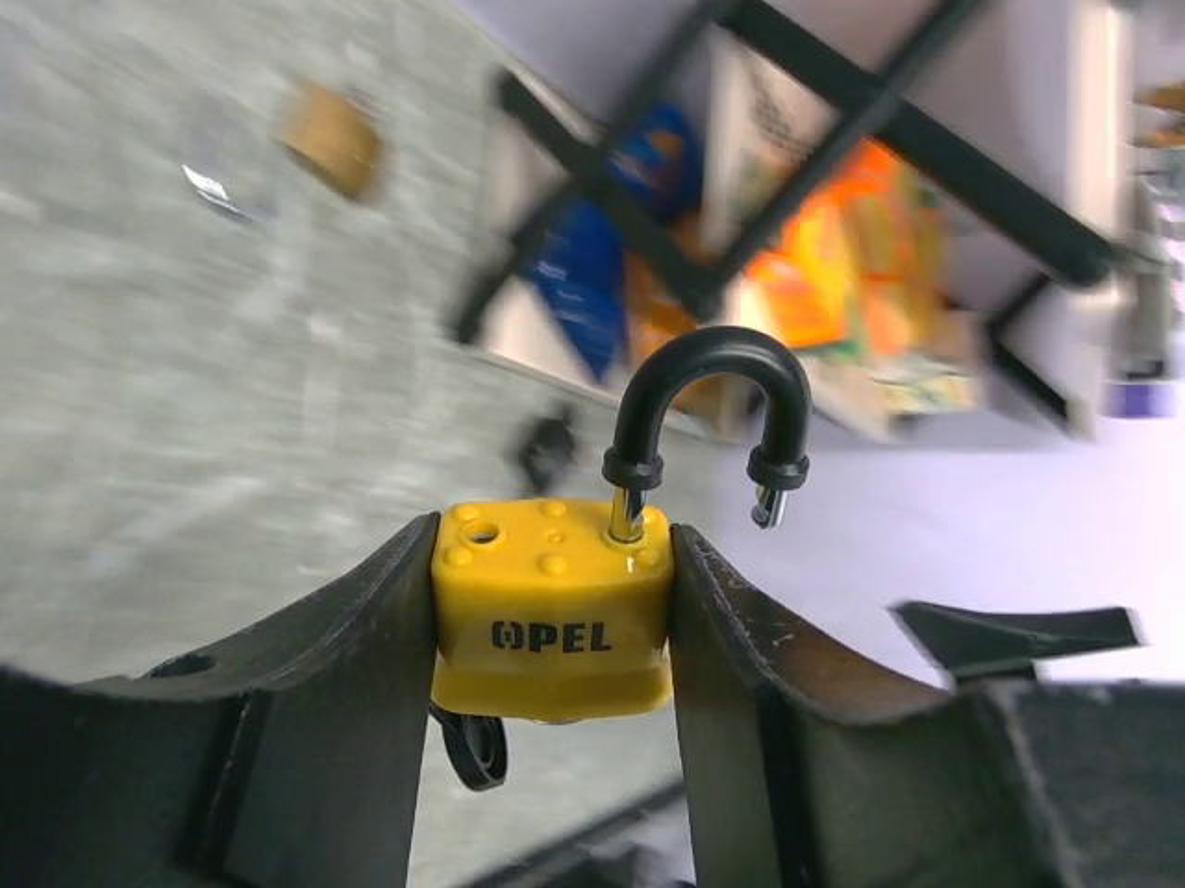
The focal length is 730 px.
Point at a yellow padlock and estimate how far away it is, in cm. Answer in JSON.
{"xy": [548, 605], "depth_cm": 12.3}
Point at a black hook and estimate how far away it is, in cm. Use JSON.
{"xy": [747, 352], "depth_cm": 11.2}
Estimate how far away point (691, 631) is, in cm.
10.8
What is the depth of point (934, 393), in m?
0.73
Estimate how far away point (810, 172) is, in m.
0.42
